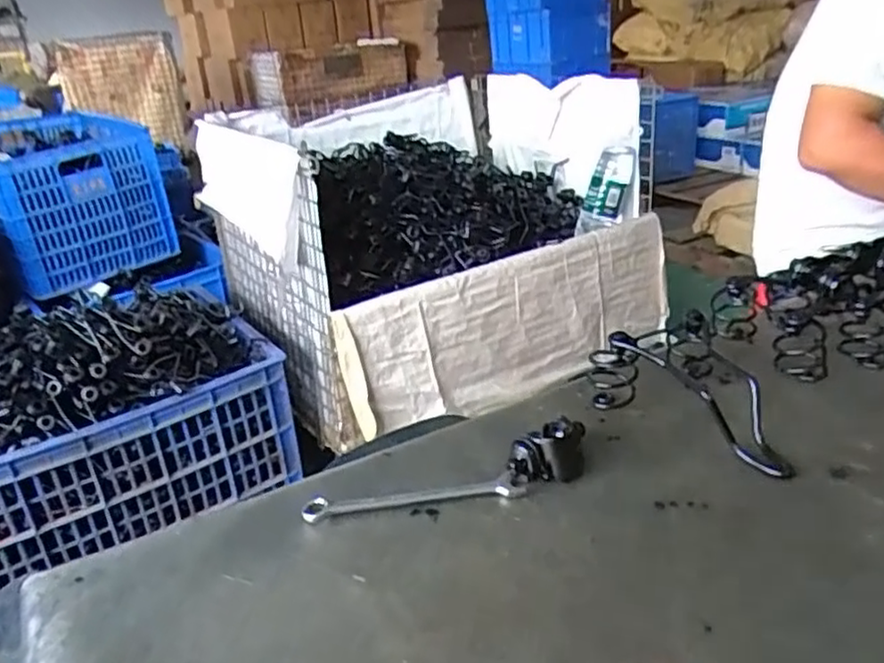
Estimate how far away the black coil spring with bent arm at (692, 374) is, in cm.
59.8
